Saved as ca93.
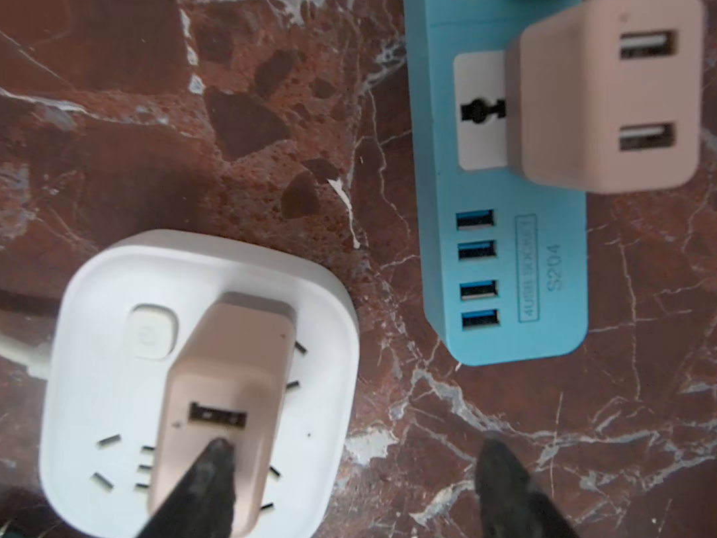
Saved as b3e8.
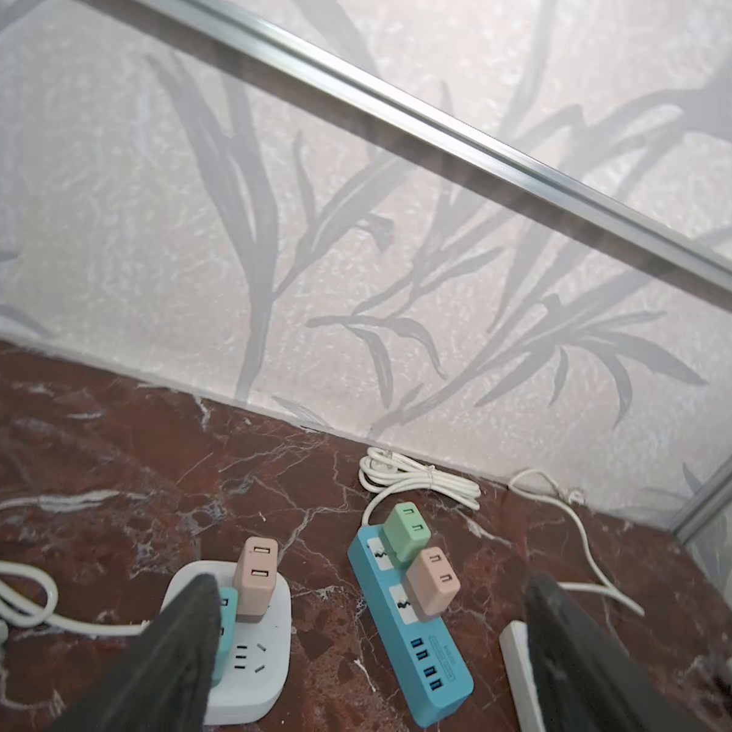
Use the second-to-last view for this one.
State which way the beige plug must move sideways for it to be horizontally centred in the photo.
left
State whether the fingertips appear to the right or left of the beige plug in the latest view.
right
